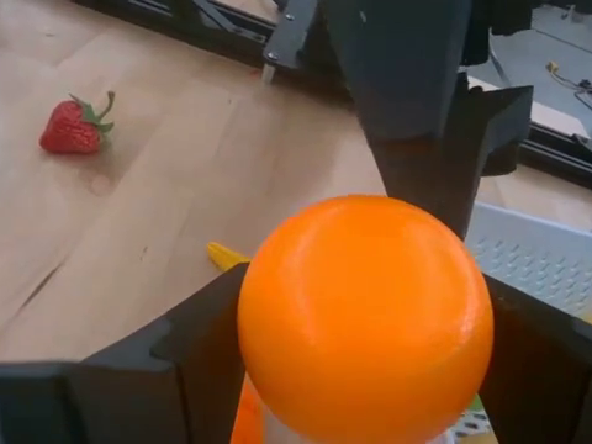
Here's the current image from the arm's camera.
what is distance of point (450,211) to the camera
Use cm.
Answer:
12.2 centimetres
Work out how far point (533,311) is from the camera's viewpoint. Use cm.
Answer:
7.5 centimetres
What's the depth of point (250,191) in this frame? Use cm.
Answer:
29.2 centimetres
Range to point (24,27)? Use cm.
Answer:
34.0 centimetres
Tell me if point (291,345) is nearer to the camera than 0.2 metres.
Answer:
yes
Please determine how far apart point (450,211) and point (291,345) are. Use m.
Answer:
0.075 metres
